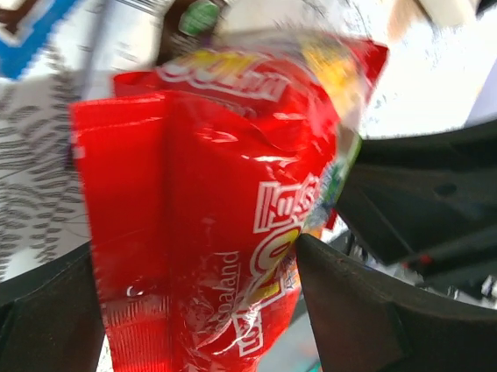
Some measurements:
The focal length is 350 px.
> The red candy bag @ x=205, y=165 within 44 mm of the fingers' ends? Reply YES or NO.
NO.
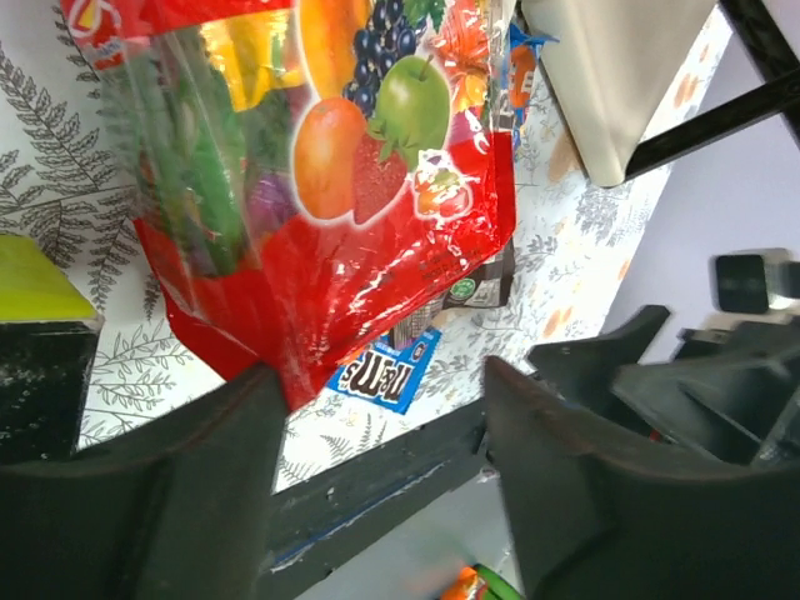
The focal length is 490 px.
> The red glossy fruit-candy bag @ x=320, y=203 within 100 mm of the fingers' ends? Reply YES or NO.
YES.
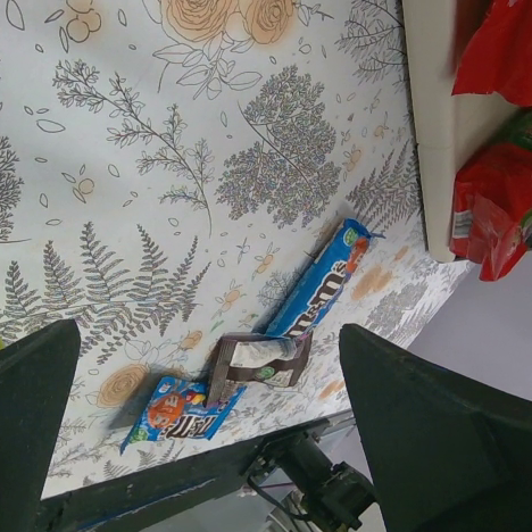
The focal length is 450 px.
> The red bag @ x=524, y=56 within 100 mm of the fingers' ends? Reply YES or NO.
NO.
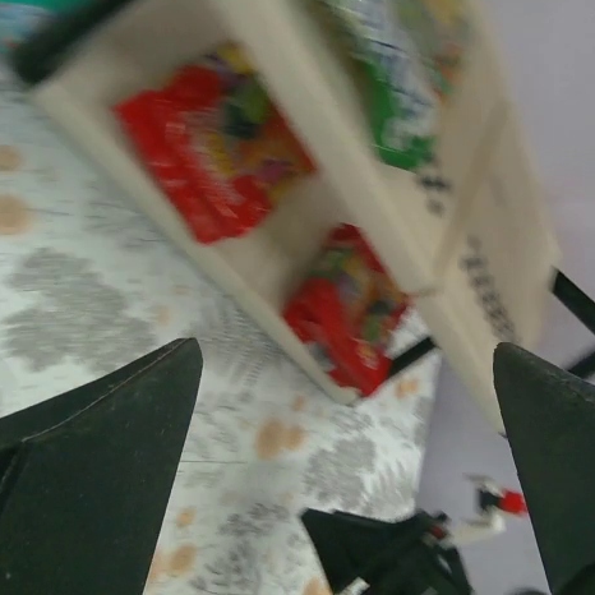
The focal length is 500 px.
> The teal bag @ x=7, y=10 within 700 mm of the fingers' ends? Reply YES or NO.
YES.
